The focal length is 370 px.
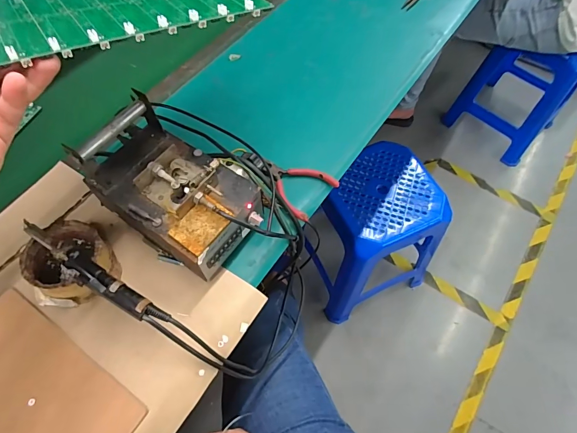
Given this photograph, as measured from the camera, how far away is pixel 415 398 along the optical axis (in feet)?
3.577

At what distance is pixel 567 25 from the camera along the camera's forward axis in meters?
1.006

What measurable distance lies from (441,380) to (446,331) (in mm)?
145

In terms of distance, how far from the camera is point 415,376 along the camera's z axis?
1.116 meters

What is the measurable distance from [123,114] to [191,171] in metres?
0.096

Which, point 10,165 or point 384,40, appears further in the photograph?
point 384,40

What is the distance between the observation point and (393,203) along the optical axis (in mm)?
857

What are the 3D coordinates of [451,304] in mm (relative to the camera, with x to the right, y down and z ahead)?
(514, 278, 1155)

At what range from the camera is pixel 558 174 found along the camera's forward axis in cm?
145.2

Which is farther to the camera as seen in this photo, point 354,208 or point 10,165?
point 354,208

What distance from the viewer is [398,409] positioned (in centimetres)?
108.7

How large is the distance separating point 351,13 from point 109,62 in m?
0.438

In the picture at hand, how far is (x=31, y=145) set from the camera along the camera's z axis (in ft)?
1.837

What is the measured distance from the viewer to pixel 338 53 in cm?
63.7

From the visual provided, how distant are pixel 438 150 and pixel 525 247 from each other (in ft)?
1.748

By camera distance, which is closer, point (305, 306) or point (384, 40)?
point (384, 40)

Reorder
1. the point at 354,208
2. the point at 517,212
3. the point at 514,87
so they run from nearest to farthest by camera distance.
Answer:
the point at 354,208 → the point at 517,212 → the point at 514,87

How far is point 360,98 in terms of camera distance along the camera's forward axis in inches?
23.14

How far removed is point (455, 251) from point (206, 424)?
1019 mm

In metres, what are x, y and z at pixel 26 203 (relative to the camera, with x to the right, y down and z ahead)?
(-0.343, -0.017, 0.476)

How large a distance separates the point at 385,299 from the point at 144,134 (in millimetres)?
941

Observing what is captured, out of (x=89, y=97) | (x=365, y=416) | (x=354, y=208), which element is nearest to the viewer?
(x=89, y=97)

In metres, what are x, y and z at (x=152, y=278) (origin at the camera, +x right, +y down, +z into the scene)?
(-0.165, 0.075, 0.444)
